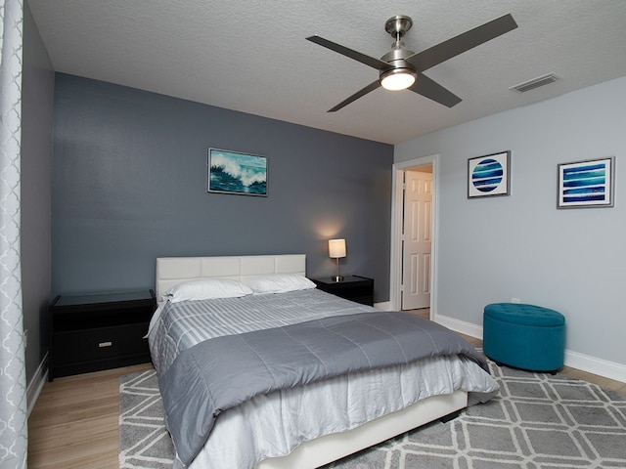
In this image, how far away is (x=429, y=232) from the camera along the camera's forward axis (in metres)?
5.33

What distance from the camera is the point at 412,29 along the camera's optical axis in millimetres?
2154

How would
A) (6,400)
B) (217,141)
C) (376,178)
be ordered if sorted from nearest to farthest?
(6,400) → (217,141) → (376,178)

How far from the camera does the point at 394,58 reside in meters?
1.91

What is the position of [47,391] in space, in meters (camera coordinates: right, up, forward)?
(-2.00, -1.18, 2.41)

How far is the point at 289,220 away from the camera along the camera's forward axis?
162 inches

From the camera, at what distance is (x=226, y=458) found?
1316 millimetres

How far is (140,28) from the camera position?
2209mm

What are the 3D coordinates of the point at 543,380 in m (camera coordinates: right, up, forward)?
(1.96, -1.24, 2.72)

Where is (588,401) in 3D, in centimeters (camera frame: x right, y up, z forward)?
(206, -125, 240)

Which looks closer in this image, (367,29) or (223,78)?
(367,29)

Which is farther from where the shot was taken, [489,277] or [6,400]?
[489,277]

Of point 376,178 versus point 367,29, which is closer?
point 367,29

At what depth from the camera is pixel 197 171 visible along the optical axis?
3.51 meters

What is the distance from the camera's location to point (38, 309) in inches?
97.7

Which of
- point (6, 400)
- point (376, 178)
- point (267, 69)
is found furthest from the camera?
point (376, 178)

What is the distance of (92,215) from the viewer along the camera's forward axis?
9.93 feet

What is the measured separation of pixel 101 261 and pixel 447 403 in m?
3.17

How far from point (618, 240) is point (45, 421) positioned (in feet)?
15.0

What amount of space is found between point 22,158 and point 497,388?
3507mm

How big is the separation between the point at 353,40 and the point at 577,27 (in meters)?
1.44

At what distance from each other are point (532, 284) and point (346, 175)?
102 inches

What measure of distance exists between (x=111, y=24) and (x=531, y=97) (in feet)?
12.1
